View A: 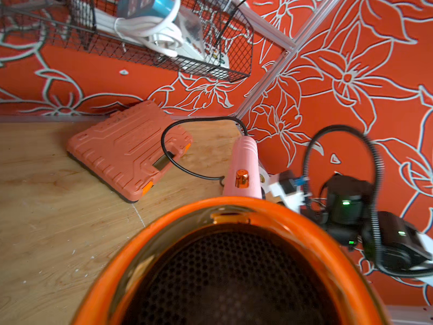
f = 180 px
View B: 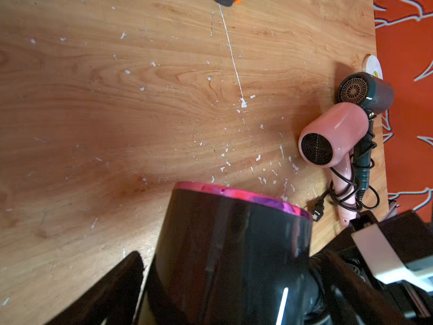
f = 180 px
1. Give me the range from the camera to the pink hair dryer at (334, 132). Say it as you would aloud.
twenty-six centimetres
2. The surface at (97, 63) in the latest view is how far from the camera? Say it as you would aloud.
seventeen centimetres
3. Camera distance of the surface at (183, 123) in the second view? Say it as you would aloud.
twenty-one centimetres
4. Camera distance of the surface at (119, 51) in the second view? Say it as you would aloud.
eighteen centimetres
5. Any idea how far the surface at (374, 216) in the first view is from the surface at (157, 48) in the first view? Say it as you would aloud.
forty-one centimetres
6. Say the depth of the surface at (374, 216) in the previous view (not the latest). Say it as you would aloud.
twenty-seven centimetres
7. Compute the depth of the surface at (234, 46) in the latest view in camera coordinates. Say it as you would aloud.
twenty-four centimetres
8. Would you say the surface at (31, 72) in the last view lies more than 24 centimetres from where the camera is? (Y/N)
N
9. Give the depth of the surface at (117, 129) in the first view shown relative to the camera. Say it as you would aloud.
forty-eight centimetres
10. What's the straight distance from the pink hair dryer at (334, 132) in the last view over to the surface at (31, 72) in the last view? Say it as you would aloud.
thirty-four centimetres
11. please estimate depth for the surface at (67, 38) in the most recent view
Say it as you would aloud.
sixteen centimetres
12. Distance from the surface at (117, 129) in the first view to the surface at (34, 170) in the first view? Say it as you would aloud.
seventeen centimetres
